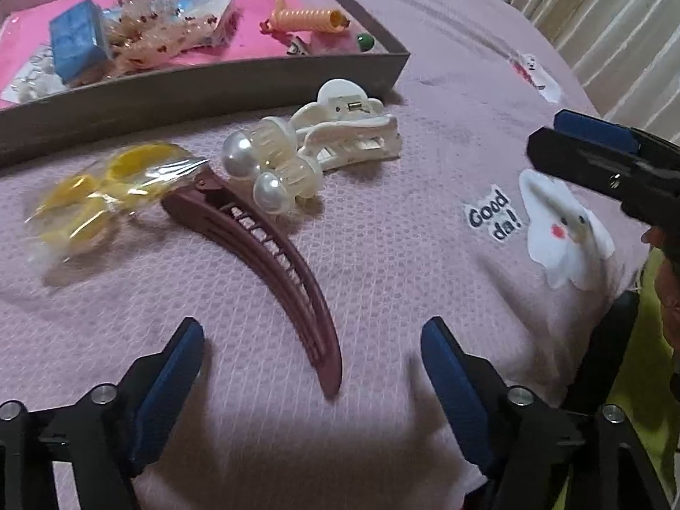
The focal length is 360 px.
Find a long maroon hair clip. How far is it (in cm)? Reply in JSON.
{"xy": [265, 260], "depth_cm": 13.0}
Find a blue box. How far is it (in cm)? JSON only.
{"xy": [77, 40], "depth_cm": 13.6}
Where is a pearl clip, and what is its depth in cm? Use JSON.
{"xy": [271, 165], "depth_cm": 14.8}
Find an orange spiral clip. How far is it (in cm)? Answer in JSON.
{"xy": [311, 20], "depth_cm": 20.5}
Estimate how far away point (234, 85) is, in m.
0.169
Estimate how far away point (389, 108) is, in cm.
22.9
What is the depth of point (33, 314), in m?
0.108
